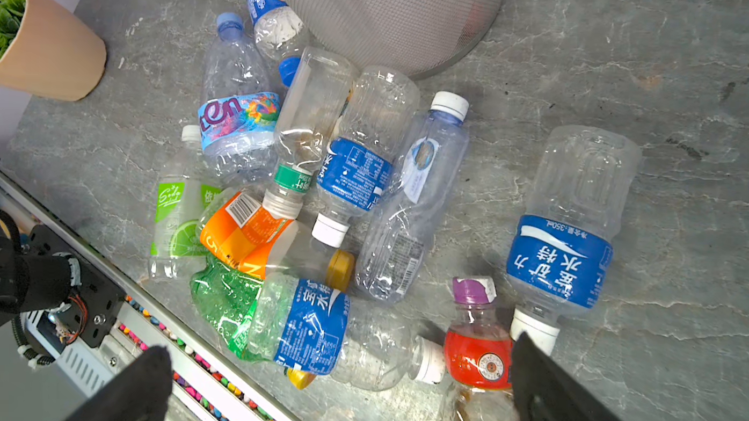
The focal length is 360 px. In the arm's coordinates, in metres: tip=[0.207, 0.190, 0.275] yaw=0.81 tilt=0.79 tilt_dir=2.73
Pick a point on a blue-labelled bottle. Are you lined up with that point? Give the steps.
Blue-labelled bottle: pixel (558, 260)
Where the gripper would land if it went straight down: (429, 291)
Offset right in the picture: about 0.097 m
Offset up in the picture: about 0.026 m
Picture right, in the arm's axes = (cos(yaw), sin(yaw)) = (cos(0.81), sin(0.81)) = (0.689, 0.724)
Picture up, in the arm's axes = (-sin(yaw), cos(yaw)) = (-0.724, 0.689)
Move = offset right * picture right + offset up * picture up = 0.097 * (0.689, 0.724) + 0.026 * (-0.724, 0.689) = (0.048, 0.088) m
Goal = tip + move = (0.207, 0.190) + (0.048, 0.088) = (0.255, 0.278) m
Distance to move = sqrt(0.048^2 + 0.088^2) = 0.100 m
Lined up (within 0.02 m)? 0.100 >= 0.02, so no
